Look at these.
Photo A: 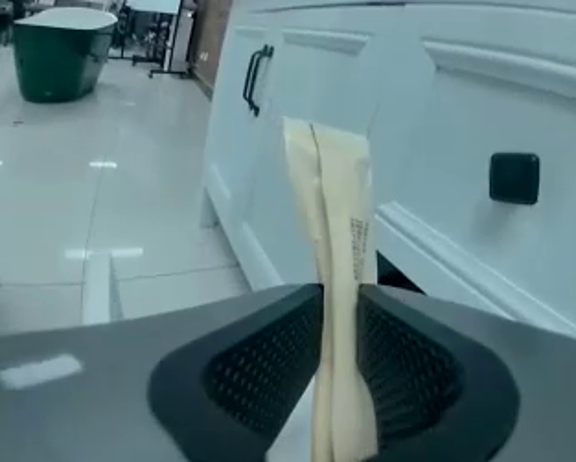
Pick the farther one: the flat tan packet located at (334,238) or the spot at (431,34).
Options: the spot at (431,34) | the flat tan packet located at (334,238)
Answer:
the spot at (431,34)
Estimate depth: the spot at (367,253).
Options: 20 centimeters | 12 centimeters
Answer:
12 centimeters
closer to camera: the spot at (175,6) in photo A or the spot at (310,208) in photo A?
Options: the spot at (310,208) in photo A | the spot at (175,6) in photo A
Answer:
the spot at (310,208) in photo A
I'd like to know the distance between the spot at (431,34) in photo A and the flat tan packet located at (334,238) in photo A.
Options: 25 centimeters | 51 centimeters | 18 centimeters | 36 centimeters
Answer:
18 centimeters
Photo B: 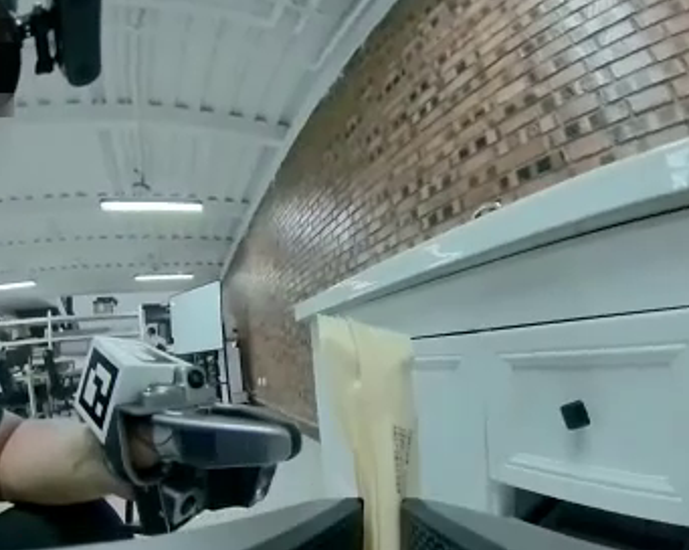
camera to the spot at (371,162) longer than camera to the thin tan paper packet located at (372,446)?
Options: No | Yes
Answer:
Yes
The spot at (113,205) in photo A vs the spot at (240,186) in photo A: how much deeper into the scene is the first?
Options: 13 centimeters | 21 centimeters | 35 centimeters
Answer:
35 centimeters
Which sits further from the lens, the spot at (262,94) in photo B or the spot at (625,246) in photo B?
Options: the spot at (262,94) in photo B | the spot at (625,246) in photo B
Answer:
the spot at (262,94) in photo B
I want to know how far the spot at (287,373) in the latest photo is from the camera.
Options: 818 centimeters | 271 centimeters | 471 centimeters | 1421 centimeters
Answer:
271 centimeters
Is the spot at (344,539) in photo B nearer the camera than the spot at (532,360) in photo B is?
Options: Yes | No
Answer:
Yes
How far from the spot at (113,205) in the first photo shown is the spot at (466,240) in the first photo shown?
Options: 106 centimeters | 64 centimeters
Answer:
106 centimeters
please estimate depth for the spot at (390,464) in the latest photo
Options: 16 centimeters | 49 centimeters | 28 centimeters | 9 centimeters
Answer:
9 centimeters
